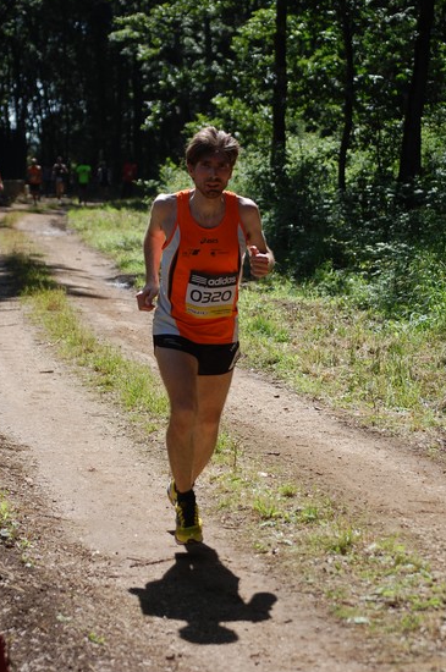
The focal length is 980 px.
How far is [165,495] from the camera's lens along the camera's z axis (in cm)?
611

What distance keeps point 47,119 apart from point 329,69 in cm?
5186

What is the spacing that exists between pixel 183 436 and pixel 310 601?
1.06m

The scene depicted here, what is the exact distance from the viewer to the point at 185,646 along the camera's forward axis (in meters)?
4.00

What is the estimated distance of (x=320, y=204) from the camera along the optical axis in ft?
57.9

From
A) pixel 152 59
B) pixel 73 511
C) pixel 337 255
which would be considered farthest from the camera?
pixel 152 59

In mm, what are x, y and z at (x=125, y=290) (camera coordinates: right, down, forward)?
(-1656, -776, 16613)

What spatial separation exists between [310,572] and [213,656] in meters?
0.93

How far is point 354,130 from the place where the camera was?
1956 cm

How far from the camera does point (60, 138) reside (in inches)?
2822

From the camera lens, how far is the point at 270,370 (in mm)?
9916

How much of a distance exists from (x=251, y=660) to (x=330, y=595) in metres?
0.66

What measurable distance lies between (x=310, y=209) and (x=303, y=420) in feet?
33.5

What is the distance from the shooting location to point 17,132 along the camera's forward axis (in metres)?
46.7

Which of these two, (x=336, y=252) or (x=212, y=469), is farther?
(x=336, y=252)

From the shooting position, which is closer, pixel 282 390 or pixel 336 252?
pixel 282 390

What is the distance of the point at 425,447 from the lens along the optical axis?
7.12 meters

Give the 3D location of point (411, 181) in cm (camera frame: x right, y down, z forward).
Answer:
(311, -256, 1622)

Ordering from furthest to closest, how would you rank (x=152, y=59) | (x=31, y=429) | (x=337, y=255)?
(x=152, y=59), (x=337, y=255), (x=31, y=429)

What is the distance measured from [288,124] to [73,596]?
21.4 m

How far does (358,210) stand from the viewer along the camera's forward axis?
16.8 m

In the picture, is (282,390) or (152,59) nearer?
(282,390)

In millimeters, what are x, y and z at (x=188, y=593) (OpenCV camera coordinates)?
(-160, 1206, 4580)
